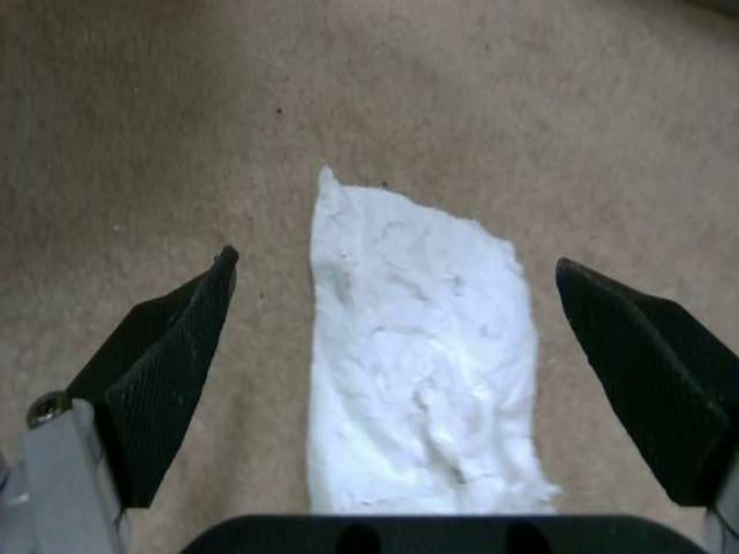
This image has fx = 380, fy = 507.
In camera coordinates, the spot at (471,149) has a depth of 26.2 cm.
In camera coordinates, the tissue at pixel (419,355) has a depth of 17.7 cm.
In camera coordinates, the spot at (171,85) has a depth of 22.5 cm.
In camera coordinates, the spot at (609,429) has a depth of 19.1 cm.
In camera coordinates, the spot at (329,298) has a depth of 18.4 cm.
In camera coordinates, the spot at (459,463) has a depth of 15.7 cm.
